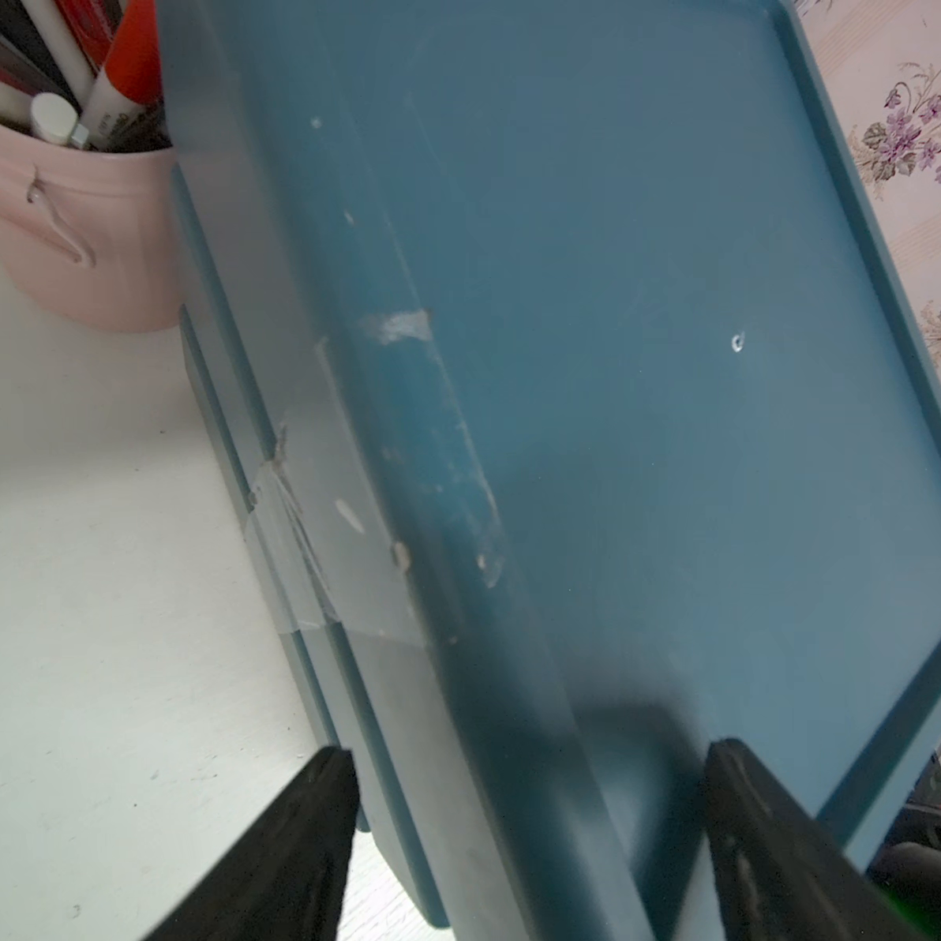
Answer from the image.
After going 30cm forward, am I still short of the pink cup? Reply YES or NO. NO
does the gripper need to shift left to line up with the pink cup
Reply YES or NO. YES
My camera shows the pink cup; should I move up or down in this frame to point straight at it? Up
